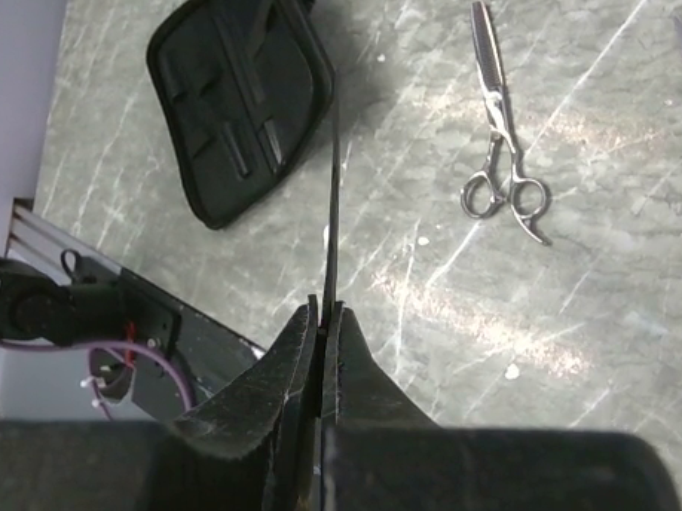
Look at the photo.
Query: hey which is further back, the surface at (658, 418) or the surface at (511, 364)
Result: The surface at (511, 364)
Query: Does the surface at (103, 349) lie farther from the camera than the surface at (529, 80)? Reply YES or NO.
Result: YES
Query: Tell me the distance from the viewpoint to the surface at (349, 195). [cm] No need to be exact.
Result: 45 cm
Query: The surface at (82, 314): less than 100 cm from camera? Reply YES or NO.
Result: YES
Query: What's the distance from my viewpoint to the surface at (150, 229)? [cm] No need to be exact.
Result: 62 cm
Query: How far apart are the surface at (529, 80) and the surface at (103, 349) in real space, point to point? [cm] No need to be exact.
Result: 53 cm
